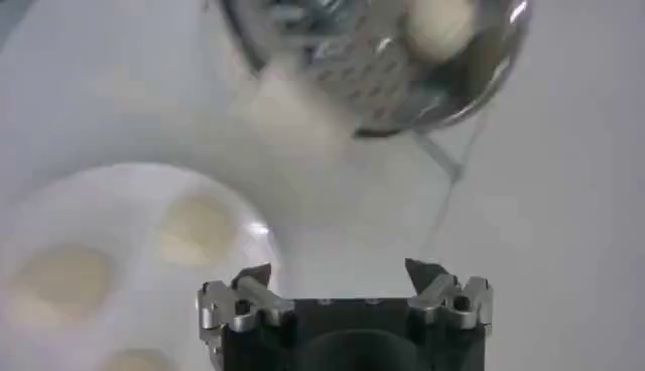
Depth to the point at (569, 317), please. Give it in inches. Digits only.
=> 20.2
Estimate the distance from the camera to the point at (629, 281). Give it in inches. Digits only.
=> 21.1
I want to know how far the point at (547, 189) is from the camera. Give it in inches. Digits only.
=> 21.7
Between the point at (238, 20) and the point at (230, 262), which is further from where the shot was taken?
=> point at (230, 262)
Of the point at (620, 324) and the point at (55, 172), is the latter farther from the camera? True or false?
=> false
